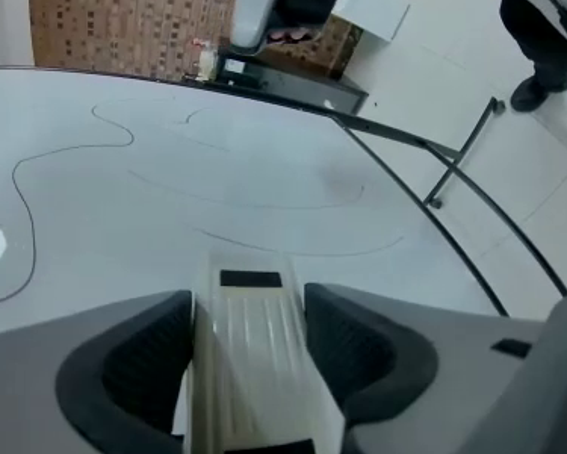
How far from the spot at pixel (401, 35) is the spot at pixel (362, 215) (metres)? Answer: 1.682 m
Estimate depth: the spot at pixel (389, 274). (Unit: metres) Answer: 0.207 m
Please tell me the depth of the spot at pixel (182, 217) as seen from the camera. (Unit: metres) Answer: 0.168 m
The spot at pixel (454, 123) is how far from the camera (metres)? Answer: 1.010 m
